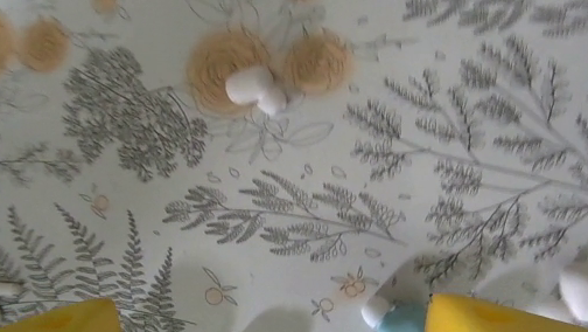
[request] If rows were numbered upward starting from the bottom edge, which of the white earbud at pixel (256,88) or the pale blue earbud at pixel (401,329) would be in a higher-numbered row?
[reply] the white earbud
[request] Working rightmost-first in the camera view, which should be grasped before the other, the white earbud at pixel (256,88) or the pale blue earbud at pixel (401,329)?
[reply] the pale blue earbud
[request] With 12 o'clock as straight ahead, which is closer to the direction of the pale blue earbud at pixel (401,329) for a viewer in front of the camera looking back at it: 3 o'clock or 9 o'clock?
[reply] 9 o'clock
